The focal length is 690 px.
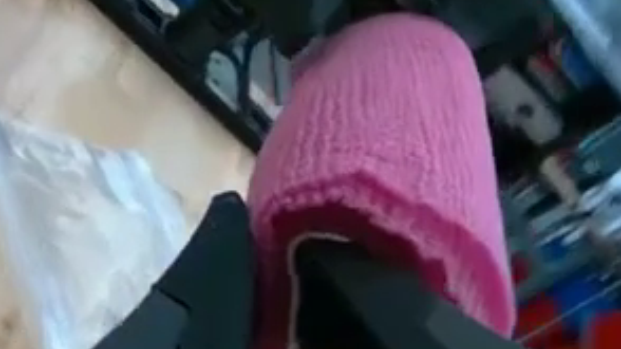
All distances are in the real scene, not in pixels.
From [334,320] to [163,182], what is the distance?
1.436ft

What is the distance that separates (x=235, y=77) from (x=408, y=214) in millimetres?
617

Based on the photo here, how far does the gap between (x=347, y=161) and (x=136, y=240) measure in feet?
1.171

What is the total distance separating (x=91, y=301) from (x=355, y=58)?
27.5 centimetres

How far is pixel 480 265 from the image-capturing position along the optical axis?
96 millimetres

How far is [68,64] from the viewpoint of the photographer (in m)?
0.494

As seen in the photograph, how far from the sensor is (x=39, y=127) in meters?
0.416

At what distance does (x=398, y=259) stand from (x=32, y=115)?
1.244 ft

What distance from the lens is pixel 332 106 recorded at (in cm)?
11.8

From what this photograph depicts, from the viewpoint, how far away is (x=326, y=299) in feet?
0.278

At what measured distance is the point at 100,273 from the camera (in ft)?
1.255

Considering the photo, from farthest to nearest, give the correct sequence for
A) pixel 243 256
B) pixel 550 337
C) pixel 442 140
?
1. pixel 550 337
2. pixel 442 140
3. pixel 243 256

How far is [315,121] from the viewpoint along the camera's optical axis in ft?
0.375

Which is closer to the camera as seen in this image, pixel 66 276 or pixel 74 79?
pixel 66 276

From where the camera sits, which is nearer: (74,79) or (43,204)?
(43,204)

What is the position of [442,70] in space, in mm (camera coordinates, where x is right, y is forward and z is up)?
(25, 139, 21)

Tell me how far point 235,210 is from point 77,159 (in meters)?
0.357

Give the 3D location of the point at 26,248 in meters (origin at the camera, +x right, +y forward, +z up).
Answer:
(-0.148, 0.343, -0.039)

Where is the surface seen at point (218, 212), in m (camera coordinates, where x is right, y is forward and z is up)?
(-0.014, 0.101, -0.006)

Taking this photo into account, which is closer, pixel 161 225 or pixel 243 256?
pixel 243 256

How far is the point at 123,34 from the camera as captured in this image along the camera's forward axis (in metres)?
0.610

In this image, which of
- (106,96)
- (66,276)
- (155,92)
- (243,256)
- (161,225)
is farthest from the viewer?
(155,92)

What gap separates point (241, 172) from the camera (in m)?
0.643
